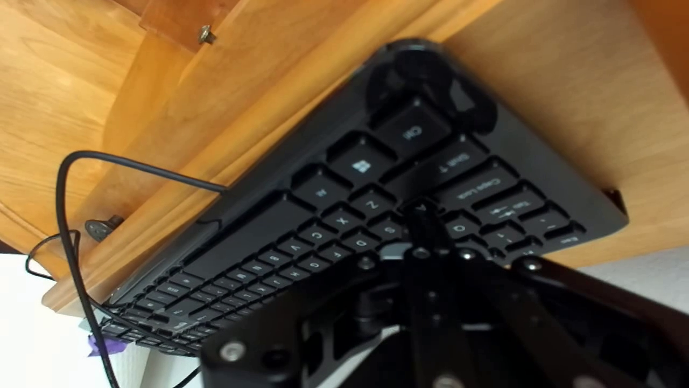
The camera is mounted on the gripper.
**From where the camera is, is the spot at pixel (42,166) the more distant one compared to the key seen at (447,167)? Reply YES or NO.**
YES.

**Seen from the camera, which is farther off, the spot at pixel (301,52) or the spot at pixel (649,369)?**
The spot at pixel (301,52).

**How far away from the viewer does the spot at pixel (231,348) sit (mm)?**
About 85 millimeters.

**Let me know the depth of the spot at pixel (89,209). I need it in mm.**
About 320 millimeters.

